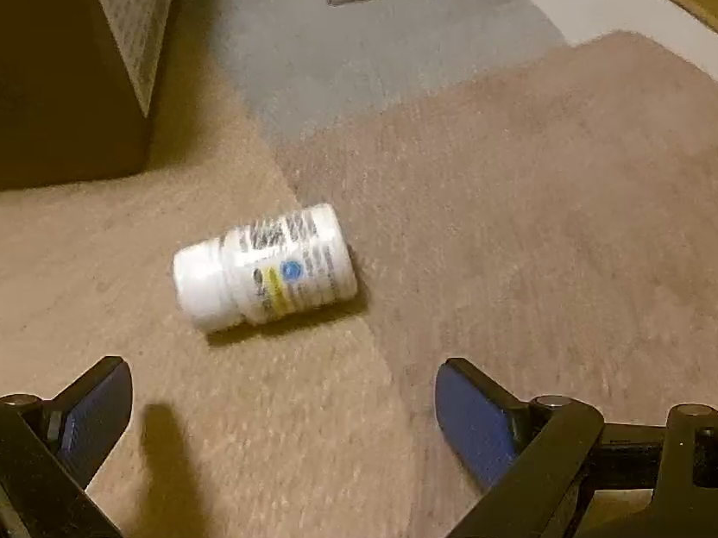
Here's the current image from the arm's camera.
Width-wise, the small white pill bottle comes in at 2.7 centimeters.
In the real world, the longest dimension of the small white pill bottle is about 4.8 centimeters.
